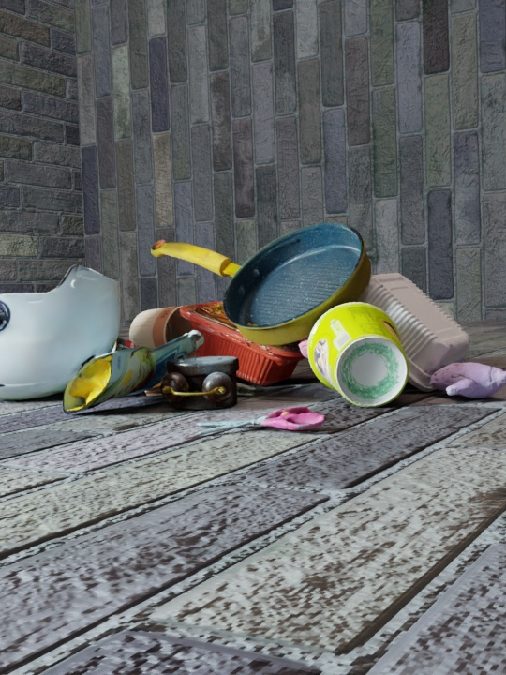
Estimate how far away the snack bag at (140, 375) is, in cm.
99.1
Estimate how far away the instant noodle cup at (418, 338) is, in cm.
108.4
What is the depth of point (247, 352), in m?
1.161
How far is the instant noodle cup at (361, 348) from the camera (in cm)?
95.8
